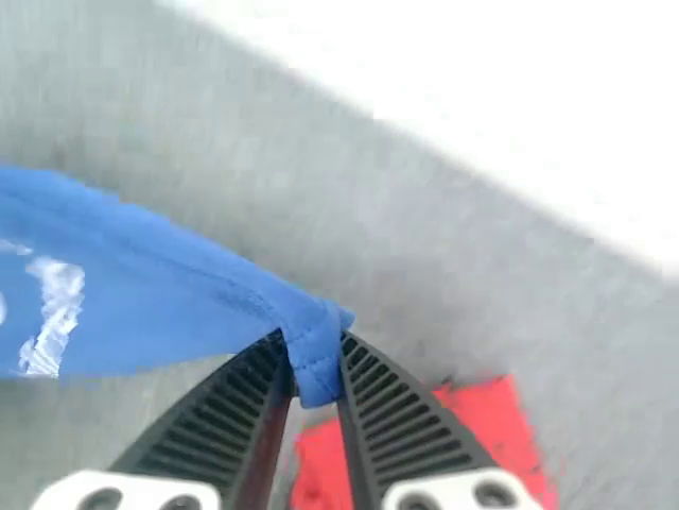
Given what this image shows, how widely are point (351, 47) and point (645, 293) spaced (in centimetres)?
41.3

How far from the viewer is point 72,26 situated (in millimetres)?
398

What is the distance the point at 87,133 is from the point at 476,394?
37.0 cm

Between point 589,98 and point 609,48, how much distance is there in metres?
0.04

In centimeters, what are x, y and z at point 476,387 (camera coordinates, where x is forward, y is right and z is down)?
(40.7, 10.8, 11.2)

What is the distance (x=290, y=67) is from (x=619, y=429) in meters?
0.46

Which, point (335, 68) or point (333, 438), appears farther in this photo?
point (335, 68)

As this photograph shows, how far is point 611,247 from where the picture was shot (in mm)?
522

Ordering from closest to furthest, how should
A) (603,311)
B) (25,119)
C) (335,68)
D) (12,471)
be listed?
(12,471)
(25,119)
(335,68)
(603,311)

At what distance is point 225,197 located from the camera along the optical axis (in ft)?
1.29

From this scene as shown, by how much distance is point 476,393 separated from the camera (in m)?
0.39

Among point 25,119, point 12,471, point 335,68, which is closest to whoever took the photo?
point 12,471

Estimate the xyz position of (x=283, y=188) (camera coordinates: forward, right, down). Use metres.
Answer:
(0.418, -0.058, -0.058)

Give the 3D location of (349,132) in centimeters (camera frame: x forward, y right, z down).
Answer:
(46.7, 0.0, -12.0)

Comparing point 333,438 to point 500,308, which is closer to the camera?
point 333,438

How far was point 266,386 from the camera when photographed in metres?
0.11

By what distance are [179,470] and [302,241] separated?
33.0 centimetres

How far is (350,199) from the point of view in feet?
1.44

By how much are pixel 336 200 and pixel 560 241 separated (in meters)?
0.25

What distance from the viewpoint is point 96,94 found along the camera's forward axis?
0.39 meters

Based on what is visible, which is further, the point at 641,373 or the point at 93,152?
the point at 641,373

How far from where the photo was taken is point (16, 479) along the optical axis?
0.28m

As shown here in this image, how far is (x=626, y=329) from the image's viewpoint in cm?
50.4
